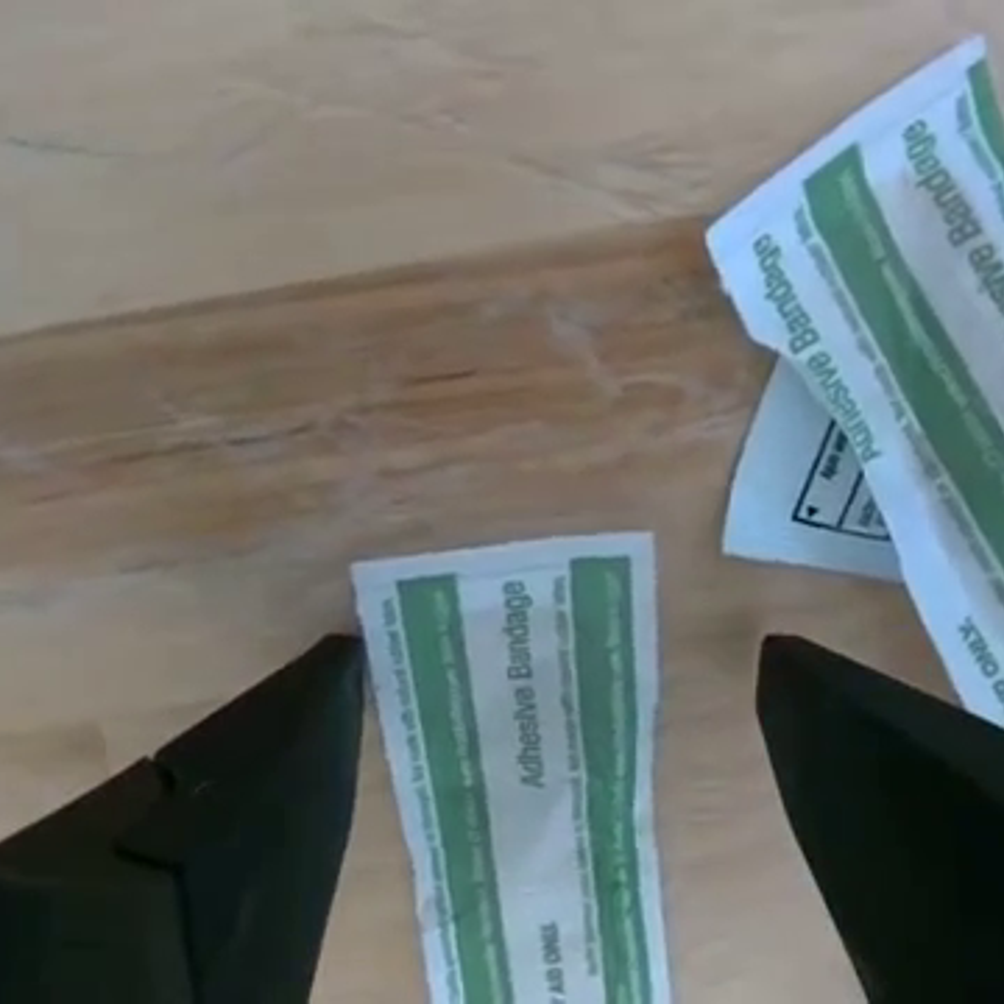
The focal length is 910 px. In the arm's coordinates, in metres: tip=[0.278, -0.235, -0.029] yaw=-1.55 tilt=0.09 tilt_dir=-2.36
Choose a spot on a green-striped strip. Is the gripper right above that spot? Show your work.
Green-striped strip: pixel (428, 595)
Spot straight below the gripper: (553, 668)
Gap right in the image ≈ -0.016 m
Gap up in the image ≈ 0.016 m
Image right, in the arm's axes = (cos(yaw), sin(yaw)) = (cos(-1.55), sin(-1.55)) = (0.021, -1.000)
Image up, in the arm's axes = (-sin(yaw), cos(yaw)) = (1.000, 0.021)
Move = gap right × image right + gap up × image up = -0.016 × (0.021, -1.000) + 0.016 × (1.000, 0.021) = (0.016, 0.016) m
Goal = tip + move = (0.278, -0.235) + (0.016, 0.016) = (0.294, -0.219) m
Length of the move = √(0.016² + 0.016²) = 0.023 m
Lined up (within 0.02 m)? 0.023 ≥ 0.02, so no
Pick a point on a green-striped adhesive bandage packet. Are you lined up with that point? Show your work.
Green-striped adhesive bandage packet: pixel (508, 628)
Spot straight below the gripper: (553, 668)
Gap right in the image ≈ -0.007 m
Gap up in the image ≈ 0.012 m
Image right, in the arm's axes = (cos(yaw), sin(yaw)) = (cos(-1.55), sin(-1.55)) = (0.021, -1.000)
Image up, in the arm's axes = (-sin(yaw), cos(yaw)) = (1.000, 0.021)
Move = gap right × image right + gap up × image up = -0.007 × (0.021, -1.000) + 0.012 × (1.000, 0.021) = (0.012, 0.007) m
Goal = tip + move = (0.278, -0.235) + (0.012, 0.007) = (0.290, -0.228) m
Length of the move = √(0.012² + 0.007²) = 0.014 m
Lined up (within 0.02 m)? 0.014 < 0.02, so yes
